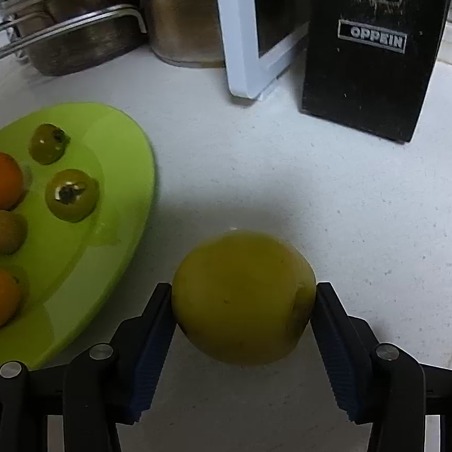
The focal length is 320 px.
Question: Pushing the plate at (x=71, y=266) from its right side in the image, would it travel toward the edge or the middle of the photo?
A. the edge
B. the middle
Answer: A

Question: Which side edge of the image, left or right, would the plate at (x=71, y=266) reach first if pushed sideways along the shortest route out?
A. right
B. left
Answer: B

